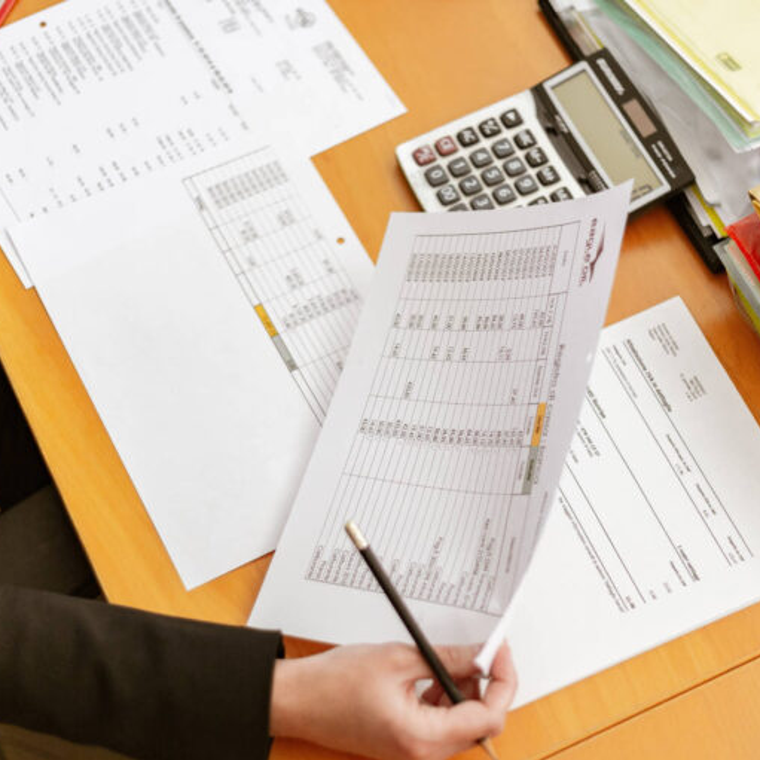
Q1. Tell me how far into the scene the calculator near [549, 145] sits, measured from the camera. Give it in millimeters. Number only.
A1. 808

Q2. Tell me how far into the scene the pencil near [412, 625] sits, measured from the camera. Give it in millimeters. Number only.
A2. 667

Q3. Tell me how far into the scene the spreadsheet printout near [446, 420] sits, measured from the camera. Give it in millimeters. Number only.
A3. 726

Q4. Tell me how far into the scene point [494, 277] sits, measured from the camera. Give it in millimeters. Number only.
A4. 748

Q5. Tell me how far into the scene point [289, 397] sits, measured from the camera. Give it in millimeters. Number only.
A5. 765

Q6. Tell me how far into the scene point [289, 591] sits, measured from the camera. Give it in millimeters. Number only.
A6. 715

